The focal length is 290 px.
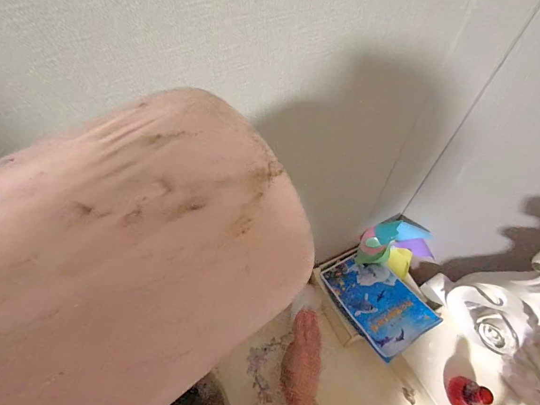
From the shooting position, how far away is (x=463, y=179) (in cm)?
45.6

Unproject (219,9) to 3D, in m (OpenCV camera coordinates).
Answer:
(-0.029, -0.112, 0.173)

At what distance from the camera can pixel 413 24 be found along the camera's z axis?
258 millimetres

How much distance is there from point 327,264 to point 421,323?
205 millimetres

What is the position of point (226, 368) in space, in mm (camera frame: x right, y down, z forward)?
(-84, 329, 566)

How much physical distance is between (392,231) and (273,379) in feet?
1.247

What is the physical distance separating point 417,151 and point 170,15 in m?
0.446

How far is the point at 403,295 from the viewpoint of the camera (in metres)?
0.553

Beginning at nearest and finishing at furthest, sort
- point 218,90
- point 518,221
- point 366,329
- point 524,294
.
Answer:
point 218,90
point 524,294
point 518,221
point 366,329

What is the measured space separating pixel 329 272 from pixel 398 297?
141 mm

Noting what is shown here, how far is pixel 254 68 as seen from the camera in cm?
21.2

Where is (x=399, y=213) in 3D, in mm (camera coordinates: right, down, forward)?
(272, 24, 588)

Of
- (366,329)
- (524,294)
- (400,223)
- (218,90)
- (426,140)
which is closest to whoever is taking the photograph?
(218,90)

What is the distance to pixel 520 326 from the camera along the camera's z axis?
0.394 meters

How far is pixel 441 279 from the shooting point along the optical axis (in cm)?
52.8

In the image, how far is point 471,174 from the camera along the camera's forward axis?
0.438 m

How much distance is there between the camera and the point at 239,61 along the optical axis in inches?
8.01

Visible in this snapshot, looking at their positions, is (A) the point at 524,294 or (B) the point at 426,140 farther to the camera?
(B) the point at 426,140

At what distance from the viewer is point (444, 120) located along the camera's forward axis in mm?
426

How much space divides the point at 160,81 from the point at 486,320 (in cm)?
53.9

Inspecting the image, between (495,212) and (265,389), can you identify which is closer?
(495,212)

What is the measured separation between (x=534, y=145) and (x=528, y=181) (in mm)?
47
